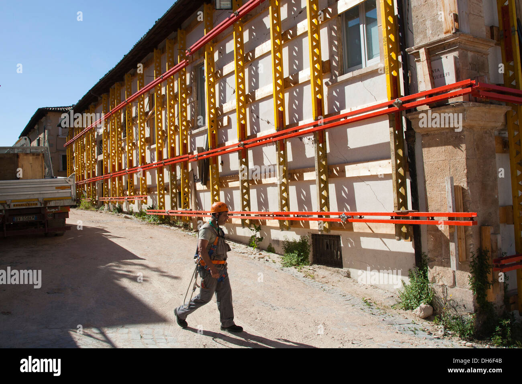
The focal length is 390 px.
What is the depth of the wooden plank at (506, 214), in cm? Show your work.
Edge pixels: (506, 205), (506, 224)
Actual span: about 31.2 cm
Span in pixels = 224 - 205 = 19 px
Distance from the camera = focal length * actual span / span in pixels = 390 * 31.2 / 19 = 640.4 cm
